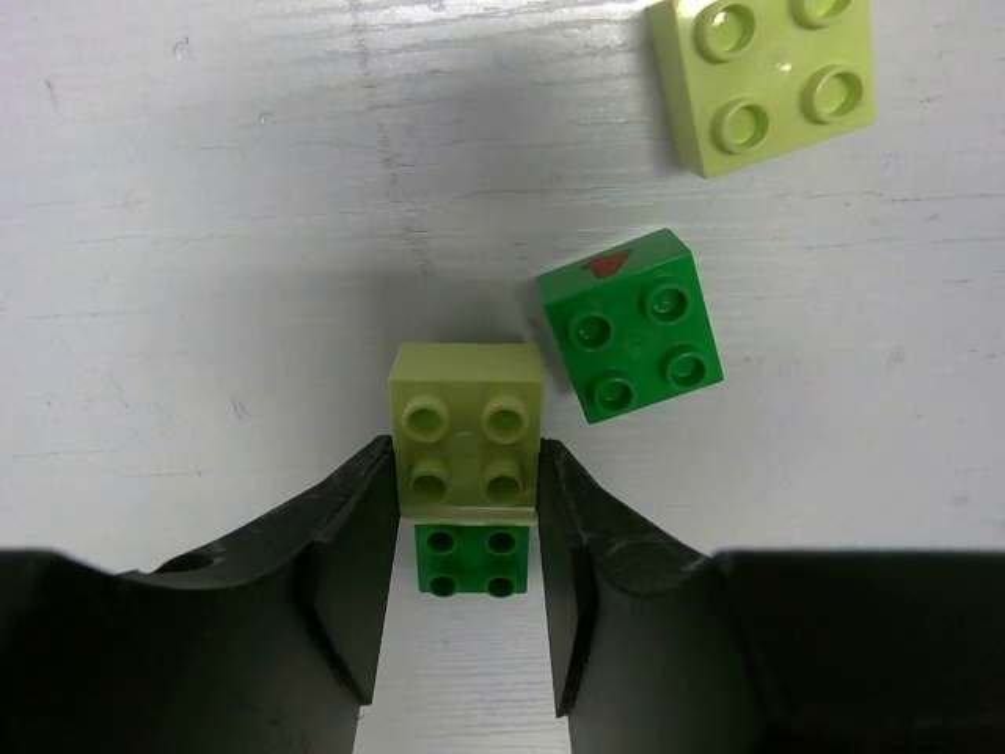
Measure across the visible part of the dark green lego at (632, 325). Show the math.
Actual size ≈ 3.5 cm
Edge pixels: (607, 251), (658, 401)
Apparent size = √((658 − 607)² + (401 − 251)²) = 158 px
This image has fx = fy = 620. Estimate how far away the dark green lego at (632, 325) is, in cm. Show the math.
Depth = focal length × actual size ÷ apparent size = 620 × 3.5 ÷ 158 = 13.7 cm
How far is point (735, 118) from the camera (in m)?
0.111
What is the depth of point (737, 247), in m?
0.140
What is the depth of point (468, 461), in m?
0.135
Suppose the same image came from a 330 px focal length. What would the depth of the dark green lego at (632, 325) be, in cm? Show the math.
Depth = focal length × actual size ÷ apparent size = 330 × 3.5 ÷ 158 = 7.3 cm
